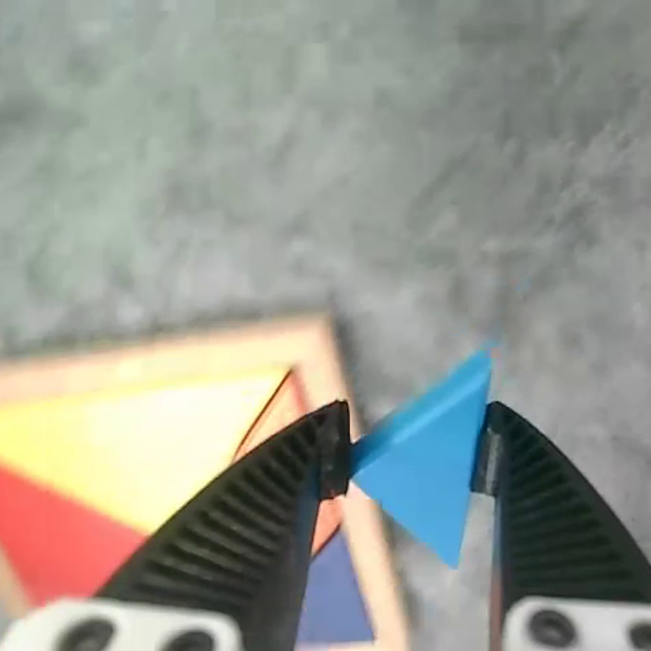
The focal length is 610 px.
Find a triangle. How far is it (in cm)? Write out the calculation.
Pixel: (421, 460)
Edge pixels: (361, 438), (474, 458)
Span in the image = √((474 − 361)² + (458 − 438)²) = 115 px
Physical span ≈ 2.3 cm
Depth = focal length × physical span / span in the image = 610 × 2.3 / 115 = 12.2 cm
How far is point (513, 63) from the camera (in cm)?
12.8
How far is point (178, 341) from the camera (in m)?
0.150
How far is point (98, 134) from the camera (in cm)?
13.6
